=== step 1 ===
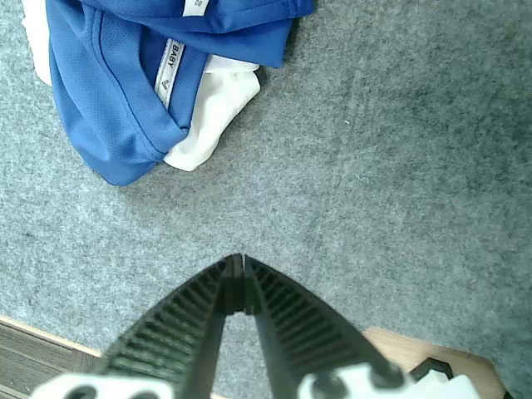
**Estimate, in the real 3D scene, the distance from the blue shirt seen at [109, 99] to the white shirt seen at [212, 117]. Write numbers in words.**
Six centimetres

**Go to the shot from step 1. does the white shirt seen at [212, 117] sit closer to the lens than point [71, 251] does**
Yes

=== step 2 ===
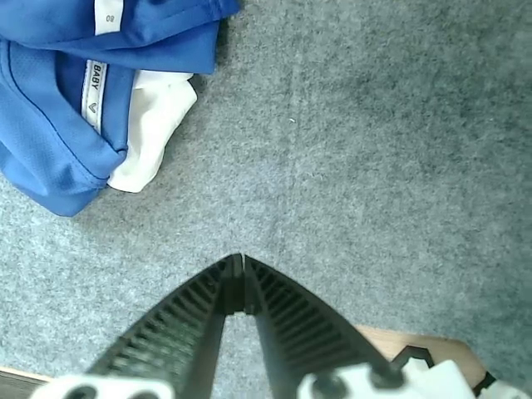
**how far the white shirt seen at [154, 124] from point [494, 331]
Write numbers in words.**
Twenty-four centimetres

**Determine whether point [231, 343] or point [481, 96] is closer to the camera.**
Point [481, 96]

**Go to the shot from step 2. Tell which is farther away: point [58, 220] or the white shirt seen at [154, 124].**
Point [58, 220]

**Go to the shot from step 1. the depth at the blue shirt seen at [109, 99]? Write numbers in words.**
Twenty-two centimetres

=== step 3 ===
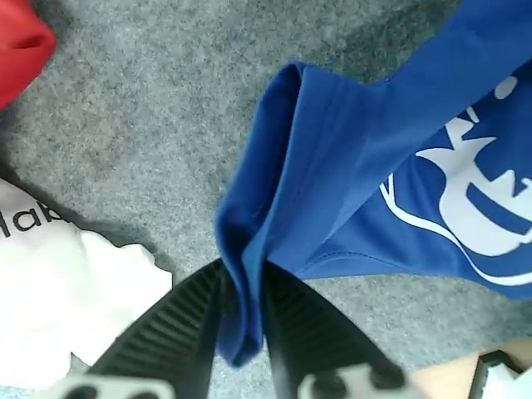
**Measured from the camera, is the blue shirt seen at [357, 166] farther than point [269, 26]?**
No

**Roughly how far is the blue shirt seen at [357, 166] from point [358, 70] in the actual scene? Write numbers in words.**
Six centimetres

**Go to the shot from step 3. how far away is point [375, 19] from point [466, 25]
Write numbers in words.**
Five centimetres

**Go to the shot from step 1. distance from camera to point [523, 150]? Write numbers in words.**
Twenty-two centimetres

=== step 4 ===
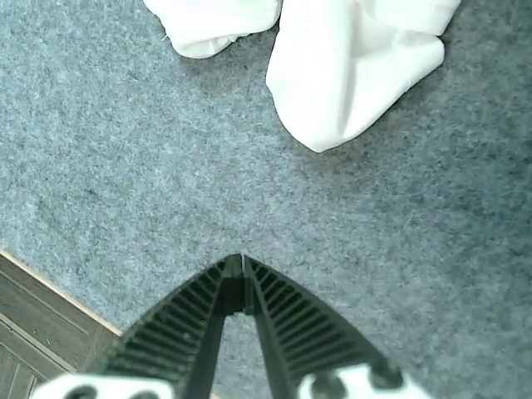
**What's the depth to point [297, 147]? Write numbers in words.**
Twenty-one centimetres

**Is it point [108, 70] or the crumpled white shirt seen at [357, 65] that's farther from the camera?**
Point [108, 70]

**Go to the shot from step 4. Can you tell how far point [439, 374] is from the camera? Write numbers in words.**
Nineteen centimetres

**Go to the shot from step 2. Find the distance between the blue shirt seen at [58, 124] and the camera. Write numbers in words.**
Twenty-one centimetres

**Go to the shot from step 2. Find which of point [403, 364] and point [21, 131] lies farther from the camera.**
Point [403, 364]

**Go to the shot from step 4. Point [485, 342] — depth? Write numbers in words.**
Eighteen centimetres

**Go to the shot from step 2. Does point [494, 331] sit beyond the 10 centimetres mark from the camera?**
Yes

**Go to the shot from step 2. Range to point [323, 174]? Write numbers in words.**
Twenty-three centimetres

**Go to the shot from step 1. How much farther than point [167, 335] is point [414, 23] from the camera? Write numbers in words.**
Thirteen centimetres

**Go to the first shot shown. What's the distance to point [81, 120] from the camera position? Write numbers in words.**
Twenty-three centimetres

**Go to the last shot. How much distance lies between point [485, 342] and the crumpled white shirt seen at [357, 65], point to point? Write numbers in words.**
Fifteen centimetres

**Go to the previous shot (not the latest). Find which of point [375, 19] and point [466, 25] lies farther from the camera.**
Point [375, 19]

